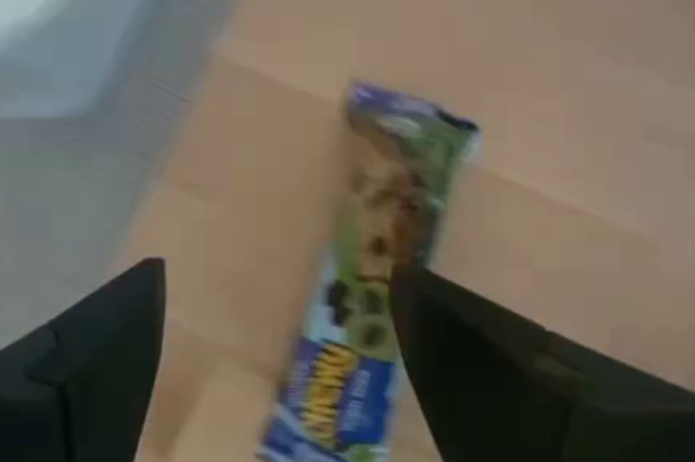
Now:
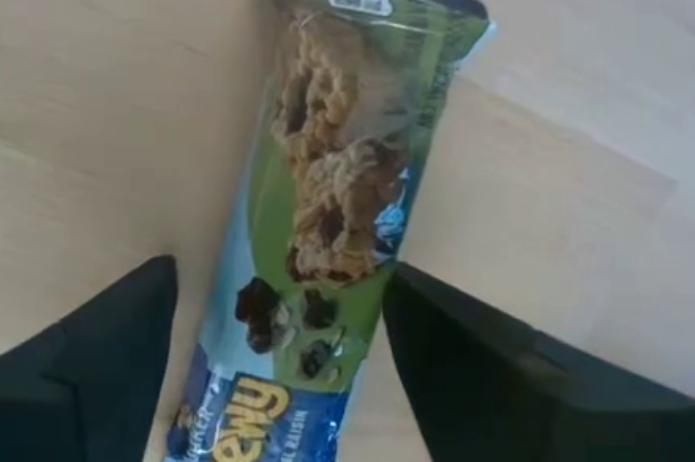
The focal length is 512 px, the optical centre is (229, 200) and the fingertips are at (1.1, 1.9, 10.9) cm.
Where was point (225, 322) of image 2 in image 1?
[315, 305]
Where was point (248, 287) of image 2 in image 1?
[331, 285]
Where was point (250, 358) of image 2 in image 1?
[330, 329]
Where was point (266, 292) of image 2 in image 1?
[341, 288]
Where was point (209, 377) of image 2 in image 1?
[303, 340]
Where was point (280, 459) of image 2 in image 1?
[350, 404]
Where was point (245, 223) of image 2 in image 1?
[331, 247]
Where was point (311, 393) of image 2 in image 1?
[371, 359]
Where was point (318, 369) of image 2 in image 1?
[375, 343]
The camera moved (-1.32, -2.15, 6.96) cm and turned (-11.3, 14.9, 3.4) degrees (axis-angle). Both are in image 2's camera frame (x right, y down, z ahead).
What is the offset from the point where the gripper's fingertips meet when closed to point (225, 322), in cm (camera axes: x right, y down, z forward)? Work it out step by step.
Same point in image 1: (315, 305)
Lens distortion: small
Without the rotation = (315, 305) rotated by (11.3, -14.9, -3.4) degrees = (183, 200)
Shift in y = 200 - 322 = -122 px
Pixels from centre = 200 - 200 = 0 px
Depth = (focal length * move down - pixels from centre * move ahead) / shift = (512 * (-2.15) - 0 * 6.96) / (-122) = (-1100.8 - 0) / (-122) = -1100.8 / (-122) = 9.0 cm
Right of the camera = (x - centre x) * depth / focal length = (225 - 229) * 9.0 / 512 = -0.1 cm
Down from the camera = (y - centre y) * depth / focal length = (322 - 200) * 9.0 / 512 = 2.1 cm
Offset = (right, down, depth) - fingertips = (-0.1, 2.1, 9.0) - (1.1, 1.9, 10.9) = (-1.2, 0.2, -1.9) cm
Between the fingers? yes
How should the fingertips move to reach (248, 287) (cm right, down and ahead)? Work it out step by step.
Same point in image 1: (331, 285)
Lens distortion: small
Without the rotation = (331, 285) rotated by (11.3, -14.9, -3.4) degrees = (197, 180)
Shift in y = 180 - 287 = -107 px
Pixels from centre = 180 - 200 = -20 px
Depth = (focal length * move down - pixels from centre * move ahead) / shift = (512 * (-2.15) - (-20) * 6.96) / (-107) = (-1100.8 - (-139.2)) / (-107) = -961.6 / (-107) = 9.0 cm
Right of the camera = (x - centre x) * depth / focal length = (248 - 229) * 9.0 / 512 = 0.3 cm
Down from the camera = (y - centre y) * depth / focal length = (287 - 200) * 9.0 / 512 = 1.5 cm
Offset = (right, down, depth) - fingertips = (0.3, 1.5, 9.0) - (1.1, 1.9, 10.9) = (-0.8, -0.4, -1.9) cm
Between the fingers? yes
